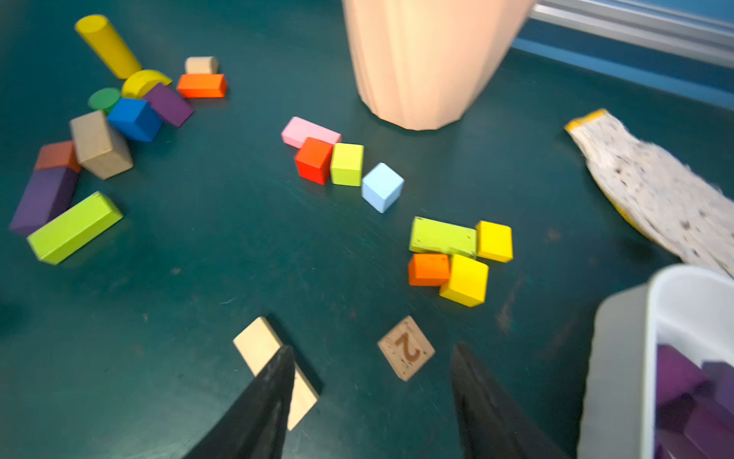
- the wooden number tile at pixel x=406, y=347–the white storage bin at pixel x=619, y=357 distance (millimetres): 153
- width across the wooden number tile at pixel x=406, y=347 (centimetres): 3.3
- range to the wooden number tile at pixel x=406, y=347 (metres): 0.194
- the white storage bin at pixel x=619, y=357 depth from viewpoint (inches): 7.3
